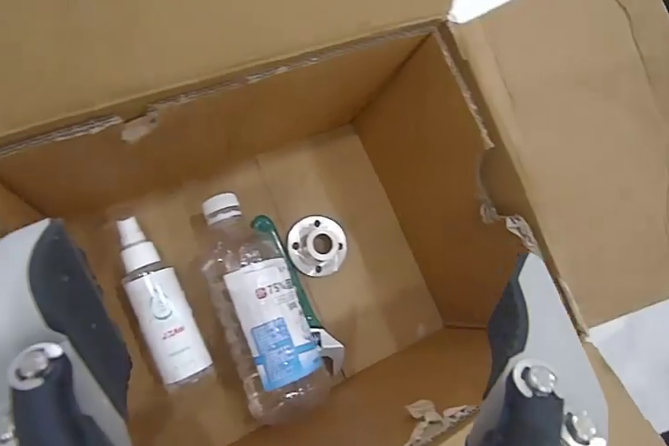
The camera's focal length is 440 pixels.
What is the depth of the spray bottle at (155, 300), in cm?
34.2
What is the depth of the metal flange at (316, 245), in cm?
40.5
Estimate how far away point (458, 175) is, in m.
0.332
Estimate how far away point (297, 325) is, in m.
0.327
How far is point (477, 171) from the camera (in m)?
0.314
